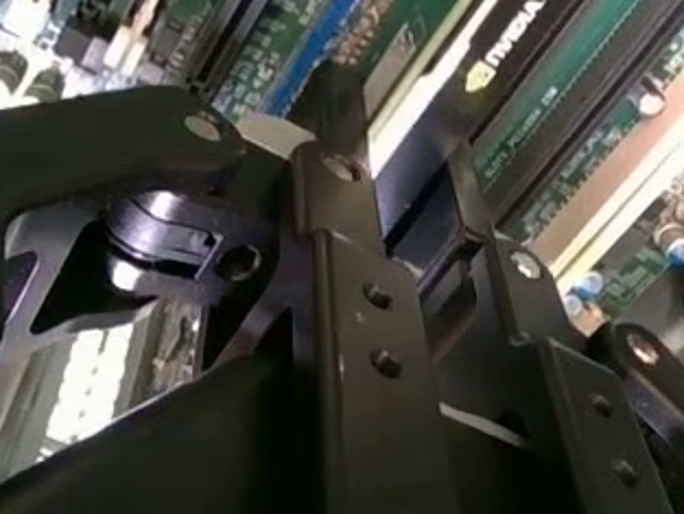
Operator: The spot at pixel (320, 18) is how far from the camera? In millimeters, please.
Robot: Close to 190 millimeters.
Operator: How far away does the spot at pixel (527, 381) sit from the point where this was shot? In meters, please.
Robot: The camera is 0.100 meters from the spot at pixel (527, 381).
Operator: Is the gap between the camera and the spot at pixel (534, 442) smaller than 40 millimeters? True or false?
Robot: false
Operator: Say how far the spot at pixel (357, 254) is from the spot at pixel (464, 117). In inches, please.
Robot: That's roughly 1.7 inches.
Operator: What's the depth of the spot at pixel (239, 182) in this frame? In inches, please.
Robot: Roughly 4.4 inches from the viewpoint.
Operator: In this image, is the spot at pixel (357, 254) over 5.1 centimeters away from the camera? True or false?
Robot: true
